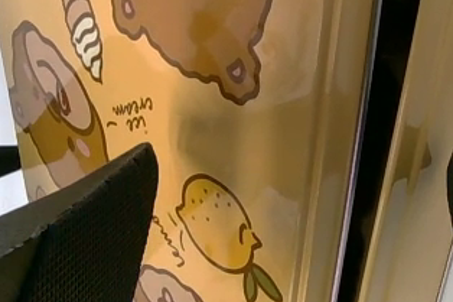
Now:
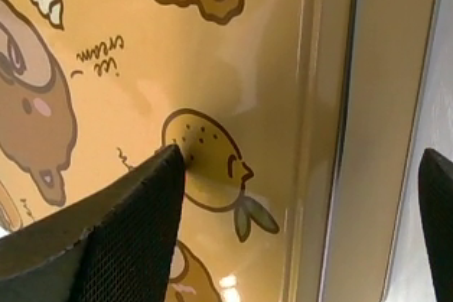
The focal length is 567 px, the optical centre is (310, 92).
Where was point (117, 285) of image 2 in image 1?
on the gripper
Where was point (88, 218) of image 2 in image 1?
on the gripper
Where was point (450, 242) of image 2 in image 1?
on the gripper
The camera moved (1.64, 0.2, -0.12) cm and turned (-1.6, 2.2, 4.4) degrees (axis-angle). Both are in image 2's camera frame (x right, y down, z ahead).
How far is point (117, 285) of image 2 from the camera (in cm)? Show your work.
Same point in image 1: it moves with the camera, so can't triangulate
Depth by eye: about 9.6 cm
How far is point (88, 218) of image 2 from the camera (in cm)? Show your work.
Same point in image 1: it moves with the camera, so can't triangulate
Depth by eye: about 9.3 cm
